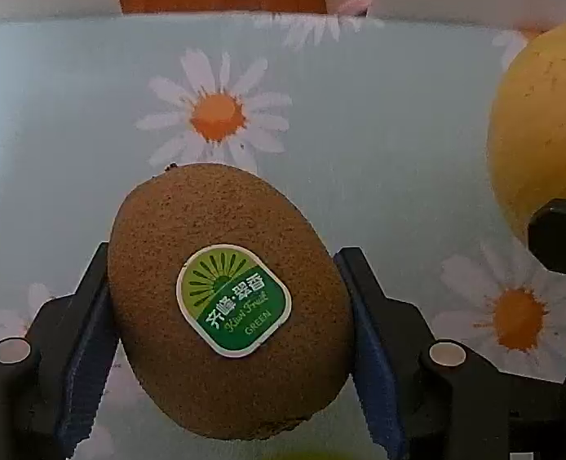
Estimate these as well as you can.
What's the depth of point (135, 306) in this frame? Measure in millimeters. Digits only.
98
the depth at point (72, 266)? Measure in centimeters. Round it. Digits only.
15
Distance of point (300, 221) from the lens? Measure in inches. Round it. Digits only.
4
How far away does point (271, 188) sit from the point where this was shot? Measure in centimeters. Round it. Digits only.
11
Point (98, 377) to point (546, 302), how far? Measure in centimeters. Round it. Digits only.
15
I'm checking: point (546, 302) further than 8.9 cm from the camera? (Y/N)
Y
